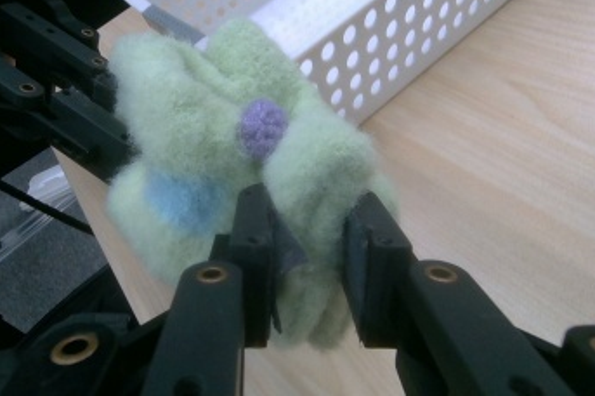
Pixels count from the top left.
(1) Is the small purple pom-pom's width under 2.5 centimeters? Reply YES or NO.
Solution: YES.
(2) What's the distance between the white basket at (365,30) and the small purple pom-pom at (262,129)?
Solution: Approximately 12.8 centimeters.
